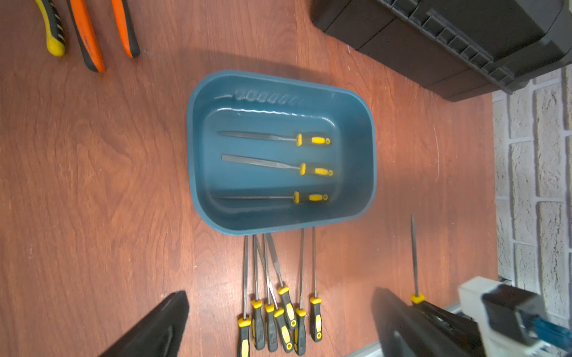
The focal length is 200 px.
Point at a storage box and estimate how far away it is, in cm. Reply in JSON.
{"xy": [189, 148], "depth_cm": 19.8}
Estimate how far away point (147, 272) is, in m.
0.240
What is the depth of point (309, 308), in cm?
32.3
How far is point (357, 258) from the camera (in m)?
0.361
